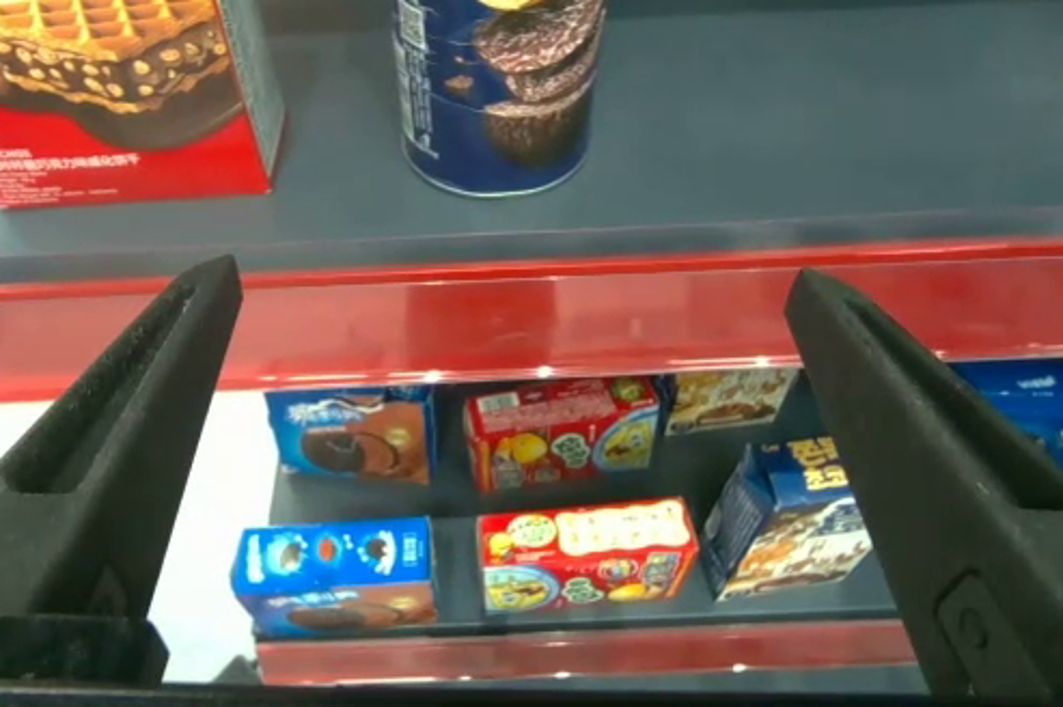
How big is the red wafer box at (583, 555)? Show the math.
Physical span ≈ 14.4 cm
Edge pixels: (482, 565), (697, 545)
Apparent span = √((697 - 482)² + (565 - 545)²) = 216 px
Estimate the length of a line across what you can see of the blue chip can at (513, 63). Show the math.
Physical span ≈ 5.9 cm
Edge pixels: (397, 63), (596, 63)
Apparent span = 596 - 397 = 199 px
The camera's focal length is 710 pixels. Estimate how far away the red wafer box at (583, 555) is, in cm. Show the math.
Depth = focal length · physical span / apparent span = 710 · 14.4 / 216 = 47.3 cm
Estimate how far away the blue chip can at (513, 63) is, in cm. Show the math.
Depth = focal length · physical span / apparent span = 710 · 5.9 / 199 = 21.1 cm
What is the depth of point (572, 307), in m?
0.218
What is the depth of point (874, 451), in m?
0.101
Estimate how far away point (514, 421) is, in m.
0.529
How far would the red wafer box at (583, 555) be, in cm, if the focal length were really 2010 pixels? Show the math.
Depth = focal length · physical span / apparent span = 2010 · 14.4 / 216 = 134.0 cm
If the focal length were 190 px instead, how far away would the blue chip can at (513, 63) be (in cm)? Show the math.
Depth = focal length · physical span / apparent span = 190 · 5.9 / 199 = 5.6 cm
